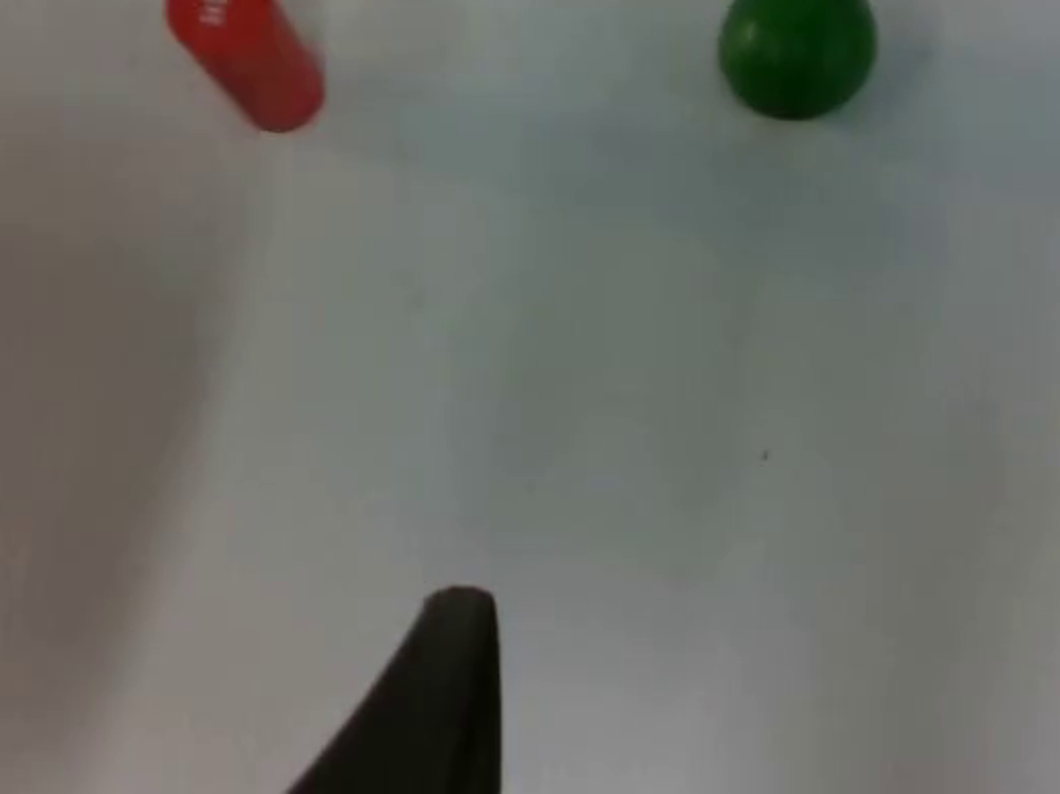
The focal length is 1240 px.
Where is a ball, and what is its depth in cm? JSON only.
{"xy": [797, 39], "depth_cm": 34.8}
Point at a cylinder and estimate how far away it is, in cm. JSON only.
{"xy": [242, 43], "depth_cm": 33.5}
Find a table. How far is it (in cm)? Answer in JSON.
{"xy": [614, 428], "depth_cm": 36.6}
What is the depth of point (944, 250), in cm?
36.9
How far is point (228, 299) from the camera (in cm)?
38.2
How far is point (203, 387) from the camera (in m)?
0.377
